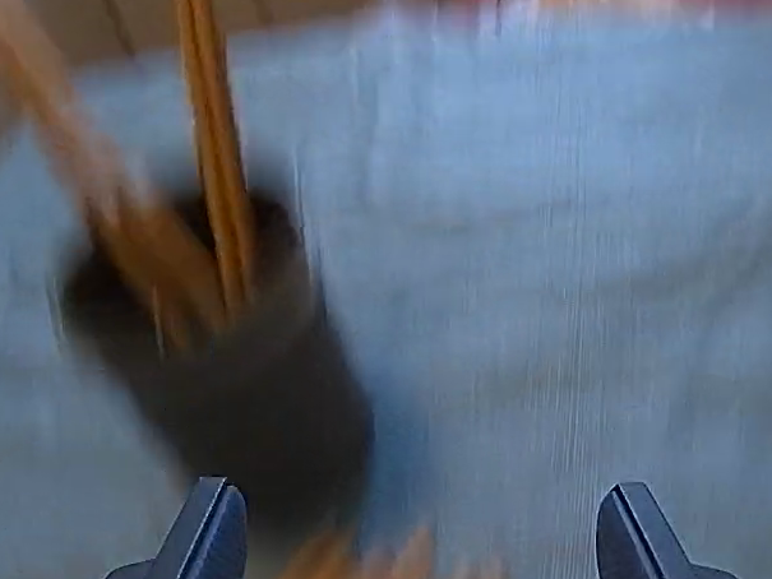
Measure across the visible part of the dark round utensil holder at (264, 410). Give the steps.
True size ~ 6.3 cm
Edges: (138, 410), (334, 330)
Size in the image = sqrt((334 - 138)**2 + (410 - 330)**2) = 212 px
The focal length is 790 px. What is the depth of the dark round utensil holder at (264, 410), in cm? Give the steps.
Distance from the camera = focal length * true size / size in the image = 790 * 6.3 / 212 = 23.5 cm
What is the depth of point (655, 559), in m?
0.09
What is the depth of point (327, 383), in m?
0.24
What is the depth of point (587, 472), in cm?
25.4
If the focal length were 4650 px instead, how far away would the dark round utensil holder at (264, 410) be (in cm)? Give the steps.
Distance from the camera = focal length * true size / size in the image = 4650 * 6.3 / 212 = 138.2 cm
